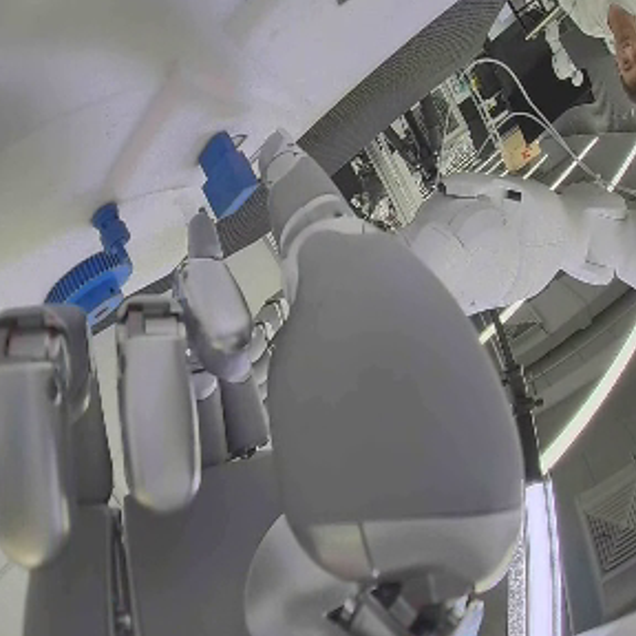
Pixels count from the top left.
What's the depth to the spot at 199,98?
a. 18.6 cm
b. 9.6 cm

b

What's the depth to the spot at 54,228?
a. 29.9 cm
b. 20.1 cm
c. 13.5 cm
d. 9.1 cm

d

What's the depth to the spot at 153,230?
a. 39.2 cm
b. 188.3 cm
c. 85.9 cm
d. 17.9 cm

d

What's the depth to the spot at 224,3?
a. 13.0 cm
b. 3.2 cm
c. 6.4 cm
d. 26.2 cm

c

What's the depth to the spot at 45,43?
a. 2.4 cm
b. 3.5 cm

b

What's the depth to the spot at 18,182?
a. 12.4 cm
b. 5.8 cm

b

